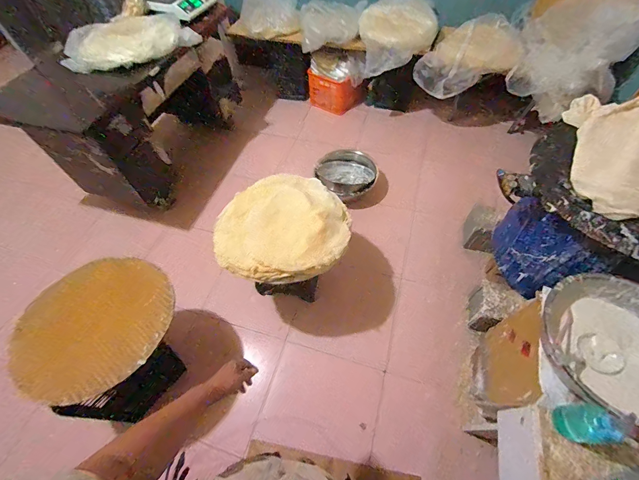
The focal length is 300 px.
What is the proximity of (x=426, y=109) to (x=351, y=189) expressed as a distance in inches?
45.01

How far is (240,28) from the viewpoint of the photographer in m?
2.13

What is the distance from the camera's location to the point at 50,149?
119.8 centimetres

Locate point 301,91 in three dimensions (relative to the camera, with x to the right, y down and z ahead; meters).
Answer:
(-0.153, -1.246, 2.475)

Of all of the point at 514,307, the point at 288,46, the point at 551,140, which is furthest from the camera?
the point at 288,46

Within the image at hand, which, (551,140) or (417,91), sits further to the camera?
(417,91)

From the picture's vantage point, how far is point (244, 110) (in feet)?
7.81

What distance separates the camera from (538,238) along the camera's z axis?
3.606ft

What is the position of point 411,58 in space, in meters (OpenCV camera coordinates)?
(0.644, -1.273, 2.070)

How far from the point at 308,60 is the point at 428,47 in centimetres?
90.1

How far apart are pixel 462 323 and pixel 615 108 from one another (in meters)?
1.02

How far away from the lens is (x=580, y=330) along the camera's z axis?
85.5cm

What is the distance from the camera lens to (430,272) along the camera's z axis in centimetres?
162.2

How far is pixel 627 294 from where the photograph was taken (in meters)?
0.85

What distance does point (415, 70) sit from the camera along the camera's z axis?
211.5 centimetres

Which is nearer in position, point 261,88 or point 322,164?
point 322,164

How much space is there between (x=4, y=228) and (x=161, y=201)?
72.8 cm

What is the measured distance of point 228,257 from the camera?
1.17 meters

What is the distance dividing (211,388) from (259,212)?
0.81 metres

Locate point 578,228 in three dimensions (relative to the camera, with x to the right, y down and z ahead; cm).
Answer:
(76.4, -3.4, 87.0)

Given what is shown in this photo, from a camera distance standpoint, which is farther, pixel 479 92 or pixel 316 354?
pixel 479 92

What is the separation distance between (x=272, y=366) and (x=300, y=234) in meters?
0.67

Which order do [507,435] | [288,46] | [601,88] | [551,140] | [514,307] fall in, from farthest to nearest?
[288,46]
[601,88]
[514,307]
[551,140]
[507,435]
